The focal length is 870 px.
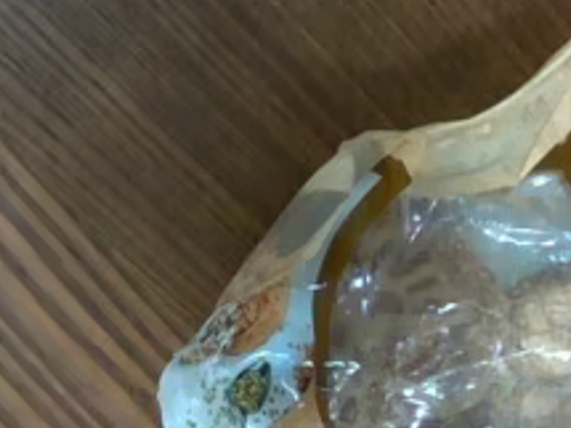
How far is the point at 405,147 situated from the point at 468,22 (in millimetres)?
42

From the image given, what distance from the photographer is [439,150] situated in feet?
0.572

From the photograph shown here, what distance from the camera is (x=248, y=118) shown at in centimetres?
18.8

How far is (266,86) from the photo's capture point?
0.614ft

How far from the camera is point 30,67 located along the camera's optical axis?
179 millimetres

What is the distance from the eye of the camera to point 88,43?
181 millimetres

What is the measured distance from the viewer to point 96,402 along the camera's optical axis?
0.627ft

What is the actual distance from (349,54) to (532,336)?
0.231 feet

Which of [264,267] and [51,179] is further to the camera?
[51,179]

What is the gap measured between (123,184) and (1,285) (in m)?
0.034

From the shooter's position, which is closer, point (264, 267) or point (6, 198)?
point (264, 267)

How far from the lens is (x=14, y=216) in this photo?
0.183 m

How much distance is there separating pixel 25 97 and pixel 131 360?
6.1 cm

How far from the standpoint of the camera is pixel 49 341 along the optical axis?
0.188 meters

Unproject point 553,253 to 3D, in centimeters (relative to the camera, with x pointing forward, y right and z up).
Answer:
(17.0, 5.2, -0.8)

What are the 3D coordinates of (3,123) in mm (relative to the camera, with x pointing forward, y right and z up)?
(180, -58, 18)

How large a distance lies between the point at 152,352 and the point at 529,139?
0.305 ft

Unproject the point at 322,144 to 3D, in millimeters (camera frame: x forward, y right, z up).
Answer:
(191, 8, 14)

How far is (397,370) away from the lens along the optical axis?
6.36 inches
